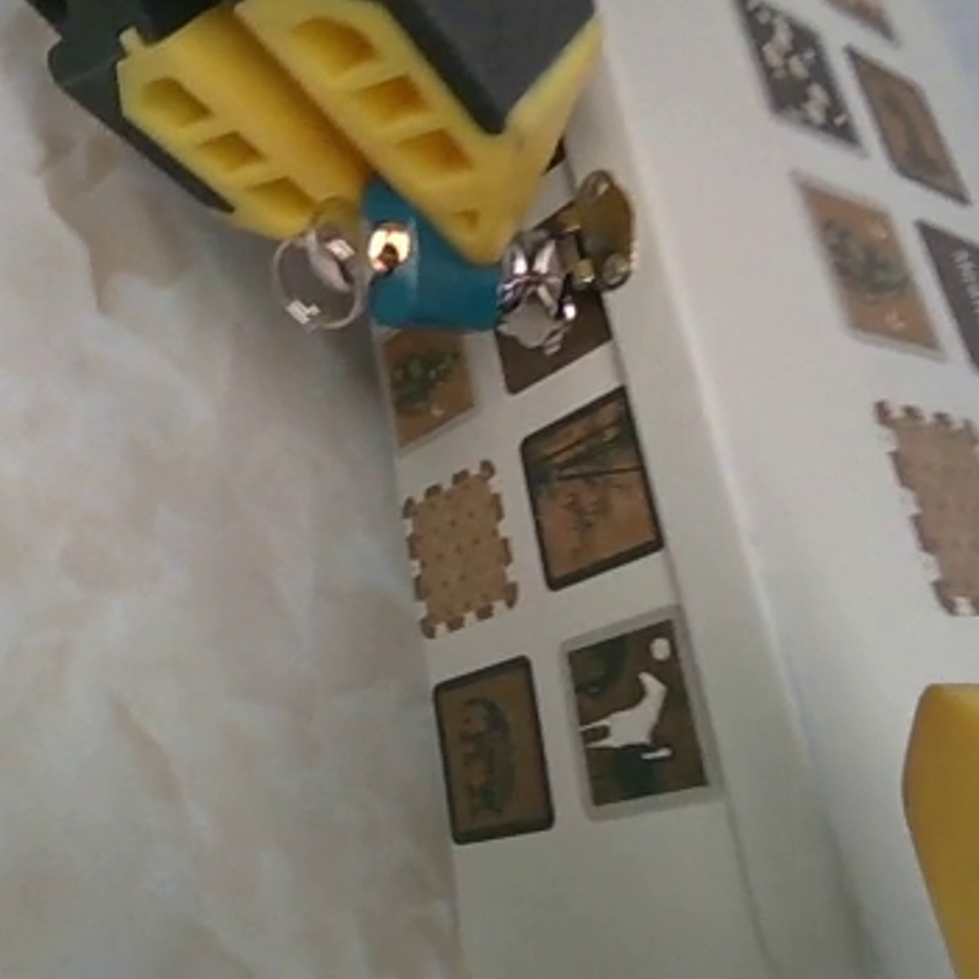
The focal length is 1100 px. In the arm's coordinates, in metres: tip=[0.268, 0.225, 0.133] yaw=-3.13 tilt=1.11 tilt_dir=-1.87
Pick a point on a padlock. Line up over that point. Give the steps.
Padlock: at (442, 280)
Going straight down, the gripper lands at: (51, 883)
Offset right in the picture ≈ 0.024 m
Offset up in the picture ≈ 0.081 m
Picture right, in the arm's axes = (cos(yaw), sin(yaw)) = (cos(-3.13), sin(-3.13)) = (-1.000, -0.012)
Picture up, in the arm's axes = (-sin(yaw), cos(yaw)) = (0.012, -1.000)
Move = offset right × picture right + offset up × picture up = 0.024 × (-1.000, -0.012) + 0.081 × (0.012, -1.000) = (-0.023, -0.081) m
Goal = tip + move = (0.268, 0.225) + (-0.023, -0.081) = (0.245, 0.144) m
Length of the move = √((-0.023)² + (-0.081)²) = 0.084 m
Lined up before the move (within 0.02 m)? 0.084 ≥ 0.02, so no
